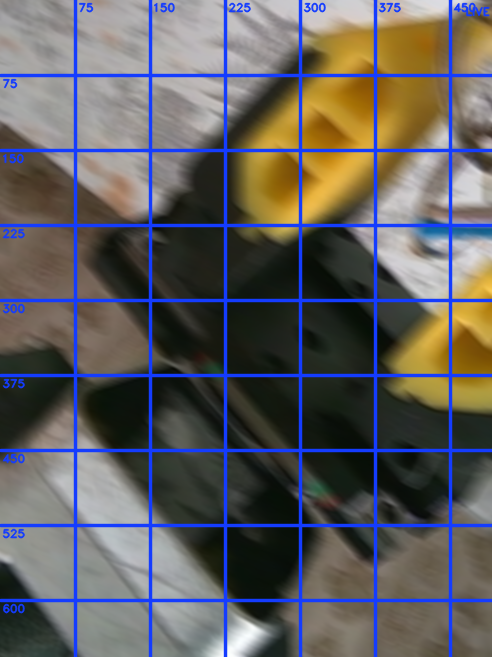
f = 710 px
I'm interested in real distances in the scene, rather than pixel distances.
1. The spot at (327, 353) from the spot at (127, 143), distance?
55.3 cm
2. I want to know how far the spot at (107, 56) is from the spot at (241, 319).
49.9 cm
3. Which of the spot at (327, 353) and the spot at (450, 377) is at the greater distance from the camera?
The spot at (327, 353)
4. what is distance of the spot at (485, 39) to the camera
12.7 cm
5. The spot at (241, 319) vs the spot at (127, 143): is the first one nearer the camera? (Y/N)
Y
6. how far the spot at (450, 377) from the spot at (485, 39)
6.5 cm
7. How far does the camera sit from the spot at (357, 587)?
83.2 cm
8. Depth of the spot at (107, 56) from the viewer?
58.3 cm
